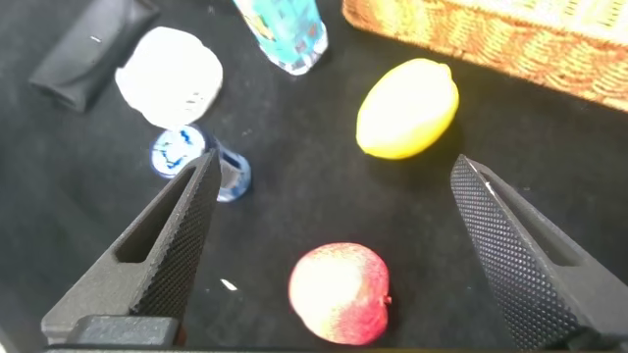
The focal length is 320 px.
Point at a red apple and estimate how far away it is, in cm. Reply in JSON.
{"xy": [339, 278], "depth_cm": 20.3}
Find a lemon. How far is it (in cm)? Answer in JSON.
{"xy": [408, 107], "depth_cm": 23.2}
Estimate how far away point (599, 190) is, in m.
0.229
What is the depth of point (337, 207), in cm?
27.9
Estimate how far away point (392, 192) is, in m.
0.269
